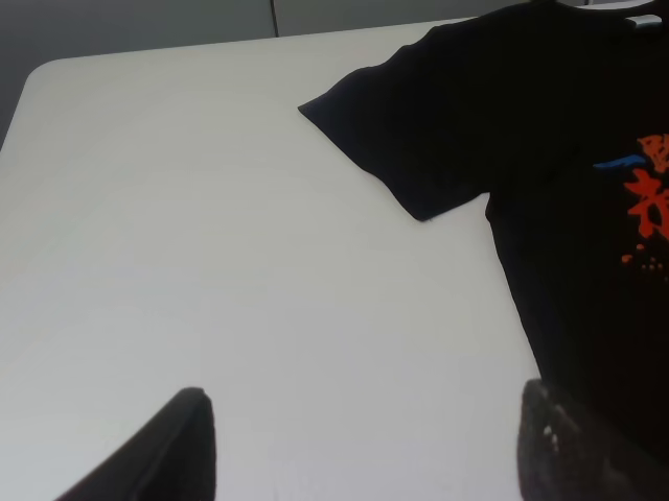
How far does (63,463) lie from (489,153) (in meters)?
0.371

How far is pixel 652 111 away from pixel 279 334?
36.2 cm

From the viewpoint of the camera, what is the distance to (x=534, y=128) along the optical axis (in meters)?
0.525

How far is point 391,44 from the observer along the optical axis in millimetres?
622

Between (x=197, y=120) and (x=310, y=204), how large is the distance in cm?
14.7

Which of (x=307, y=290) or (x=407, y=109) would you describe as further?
(x=407, y=109)

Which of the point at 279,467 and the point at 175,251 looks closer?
the point at 279,467

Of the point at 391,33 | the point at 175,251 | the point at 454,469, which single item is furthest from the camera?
the point at 391,33

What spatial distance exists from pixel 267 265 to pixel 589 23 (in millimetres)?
404

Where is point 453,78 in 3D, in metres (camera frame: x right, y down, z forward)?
(0.107, -0.151, 0.573)

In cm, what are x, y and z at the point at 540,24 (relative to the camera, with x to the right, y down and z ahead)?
(20.0, -21.4, 61.7)

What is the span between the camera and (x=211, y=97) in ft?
1.901

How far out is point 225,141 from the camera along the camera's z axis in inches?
21.26

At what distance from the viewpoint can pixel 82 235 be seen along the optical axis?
47.7cm

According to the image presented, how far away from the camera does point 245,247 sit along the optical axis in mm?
463

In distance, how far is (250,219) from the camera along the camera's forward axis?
481 mm

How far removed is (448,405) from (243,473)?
124 mm

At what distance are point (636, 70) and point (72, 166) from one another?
491 millimetres

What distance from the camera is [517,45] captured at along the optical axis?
599 millimetres

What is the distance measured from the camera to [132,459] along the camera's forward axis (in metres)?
0.084

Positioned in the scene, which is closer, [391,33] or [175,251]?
[175,251]

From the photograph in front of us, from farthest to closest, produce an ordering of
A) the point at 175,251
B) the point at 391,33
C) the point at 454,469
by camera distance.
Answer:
the point at 391,33 > the point at 175,251 > the point at 454,469

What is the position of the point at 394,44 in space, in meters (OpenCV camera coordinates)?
(0.060, -0.197, 0.621)
